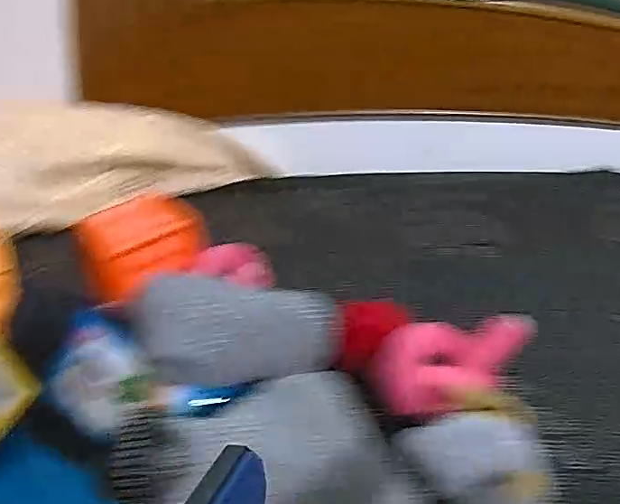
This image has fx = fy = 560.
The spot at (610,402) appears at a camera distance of 0.25 m.
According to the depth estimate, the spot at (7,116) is 0.39 m from the camera.
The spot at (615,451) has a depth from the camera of 0.23 m.
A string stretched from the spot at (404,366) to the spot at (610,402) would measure 0.12 m.
